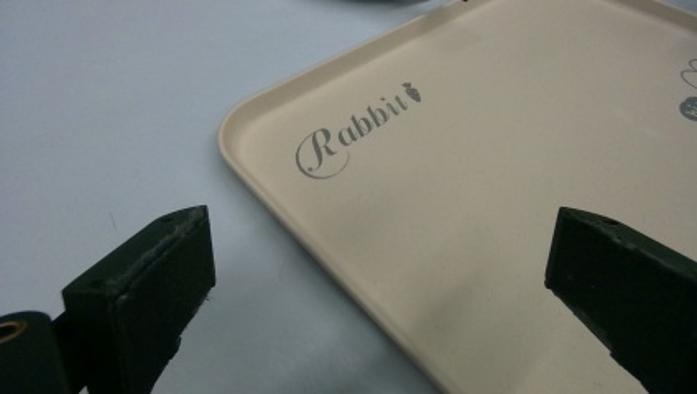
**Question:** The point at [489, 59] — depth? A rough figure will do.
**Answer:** 27 cm

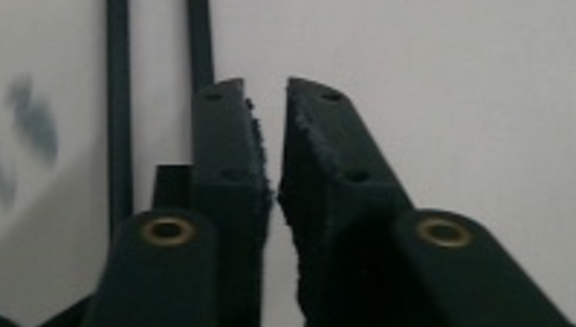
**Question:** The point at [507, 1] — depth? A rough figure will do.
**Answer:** 18 cm

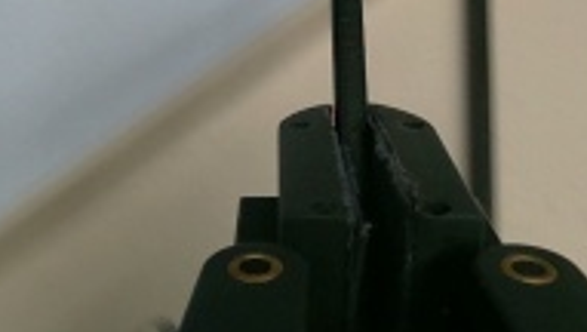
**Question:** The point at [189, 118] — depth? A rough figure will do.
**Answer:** 17 cm

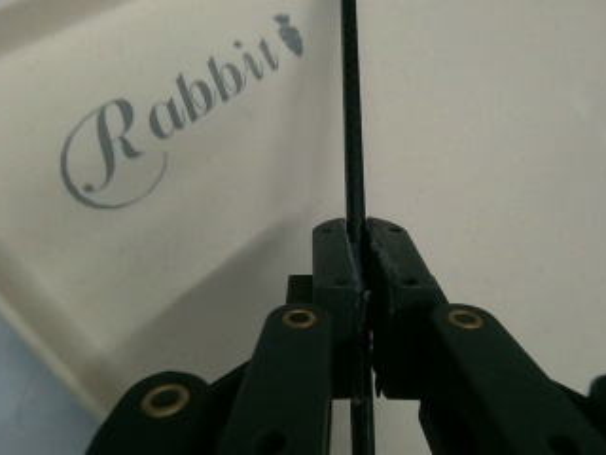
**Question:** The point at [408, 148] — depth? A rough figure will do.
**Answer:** 16 cm

